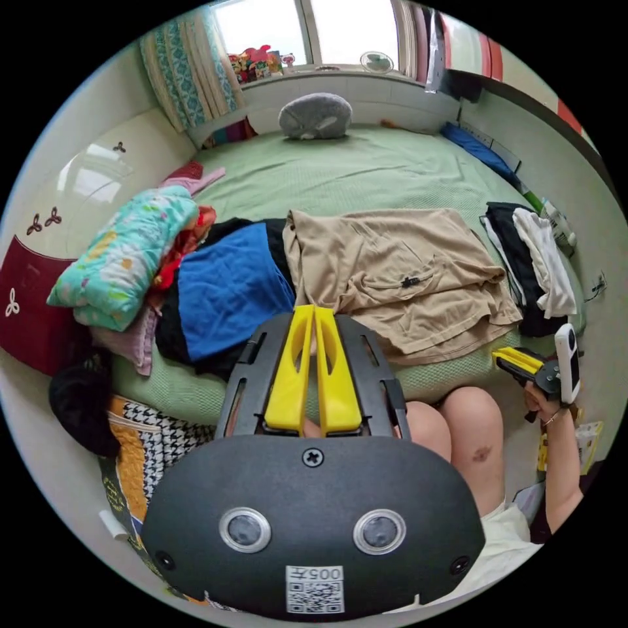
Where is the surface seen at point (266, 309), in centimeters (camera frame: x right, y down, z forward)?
(-8.6, -1.4, 30.5)

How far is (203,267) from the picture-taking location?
342mm

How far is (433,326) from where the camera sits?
303 millimetres

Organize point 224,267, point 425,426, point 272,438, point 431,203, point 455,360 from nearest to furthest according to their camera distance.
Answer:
point 272,438, point 425,426, point 455,360, point 224,267, point 431,203

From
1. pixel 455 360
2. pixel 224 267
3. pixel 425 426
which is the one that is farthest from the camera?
pixel 224 267

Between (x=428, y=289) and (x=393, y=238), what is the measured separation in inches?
5.63

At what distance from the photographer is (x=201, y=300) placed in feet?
1.026

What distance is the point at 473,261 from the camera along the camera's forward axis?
0.336 m

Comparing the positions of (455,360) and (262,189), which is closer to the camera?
(455,360)

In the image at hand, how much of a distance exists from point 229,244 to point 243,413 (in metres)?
0.400

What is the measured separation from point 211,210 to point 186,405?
60.3 cm

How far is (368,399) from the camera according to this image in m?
0.069

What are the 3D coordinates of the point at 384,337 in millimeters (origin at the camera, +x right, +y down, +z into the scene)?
(115, 33, 300)

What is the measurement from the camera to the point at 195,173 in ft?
2.057

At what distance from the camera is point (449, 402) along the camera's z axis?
0.885ft

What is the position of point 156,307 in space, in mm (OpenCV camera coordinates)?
(-402, -26, 354)

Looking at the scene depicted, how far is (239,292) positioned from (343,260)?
0.205 m

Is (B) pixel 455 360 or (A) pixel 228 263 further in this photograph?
(A) pixel 228 263

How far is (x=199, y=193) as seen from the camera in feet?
1.925

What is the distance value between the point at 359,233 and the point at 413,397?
1.148ft

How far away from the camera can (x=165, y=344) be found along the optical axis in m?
0.305

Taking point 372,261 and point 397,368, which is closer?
point 397,368
